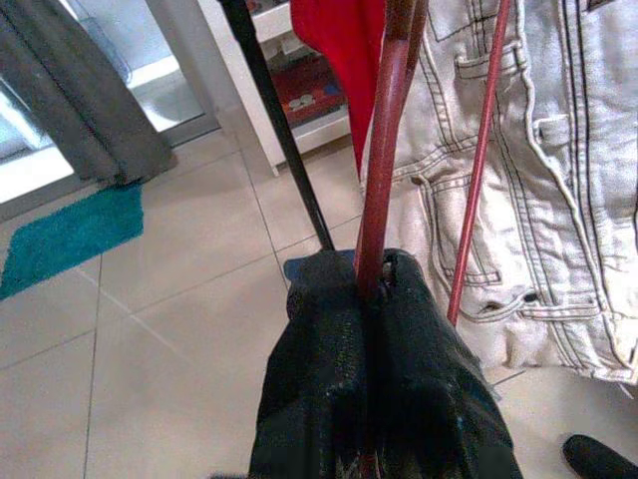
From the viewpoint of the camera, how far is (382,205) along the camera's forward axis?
72 mm

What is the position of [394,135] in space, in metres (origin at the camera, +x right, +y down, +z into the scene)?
(0.012, -0.018, 0.069)

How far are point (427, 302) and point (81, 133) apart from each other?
139.4cm

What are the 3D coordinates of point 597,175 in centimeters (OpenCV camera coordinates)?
(15.8, -3.8, 23.5)

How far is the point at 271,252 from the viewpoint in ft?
3.696

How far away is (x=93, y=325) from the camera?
1.111m

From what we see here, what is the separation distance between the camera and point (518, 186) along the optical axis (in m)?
0.269

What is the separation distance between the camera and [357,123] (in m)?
0.700

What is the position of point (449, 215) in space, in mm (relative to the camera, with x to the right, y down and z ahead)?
(94, -19, 307)

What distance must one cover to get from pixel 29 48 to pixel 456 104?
121.3 cm

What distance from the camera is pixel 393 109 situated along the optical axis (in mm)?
67

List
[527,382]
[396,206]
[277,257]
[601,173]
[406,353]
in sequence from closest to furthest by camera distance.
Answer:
1. [406,353]
2. [601,173]
3. [396,206]
4. [527,382]
5. [277,257]

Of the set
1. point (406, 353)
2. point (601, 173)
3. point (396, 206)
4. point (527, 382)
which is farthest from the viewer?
point (527, 382)

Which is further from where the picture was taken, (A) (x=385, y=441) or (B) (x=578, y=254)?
(B) (x=578, y=254)

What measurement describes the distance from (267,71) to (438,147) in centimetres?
31.0

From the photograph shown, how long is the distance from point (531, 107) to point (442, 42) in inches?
2.69

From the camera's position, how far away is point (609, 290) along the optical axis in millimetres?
267

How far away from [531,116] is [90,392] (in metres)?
1.109

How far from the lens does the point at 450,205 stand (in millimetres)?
304

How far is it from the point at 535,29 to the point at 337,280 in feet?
0.699

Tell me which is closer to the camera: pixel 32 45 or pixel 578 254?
pixel 578 254

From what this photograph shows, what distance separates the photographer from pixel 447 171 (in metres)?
0.299

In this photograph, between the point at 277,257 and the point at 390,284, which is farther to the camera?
the point at 277,257
